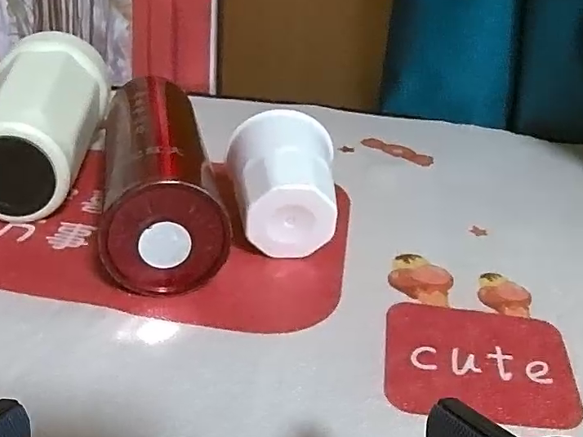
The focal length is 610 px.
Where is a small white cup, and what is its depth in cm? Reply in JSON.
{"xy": [282, 151], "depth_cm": 32.5}
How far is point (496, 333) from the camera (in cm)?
28.2
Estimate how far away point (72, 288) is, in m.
0.304
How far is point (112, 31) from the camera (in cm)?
76.0
